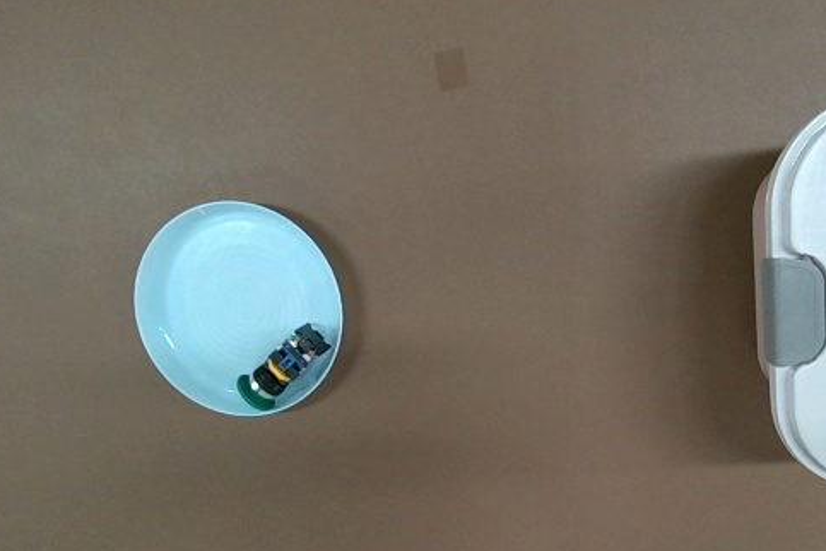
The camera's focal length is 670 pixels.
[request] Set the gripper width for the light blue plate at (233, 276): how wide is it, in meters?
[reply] Approximately 0.185 m.
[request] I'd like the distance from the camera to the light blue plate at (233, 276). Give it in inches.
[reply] Estimated at 22.5 in.
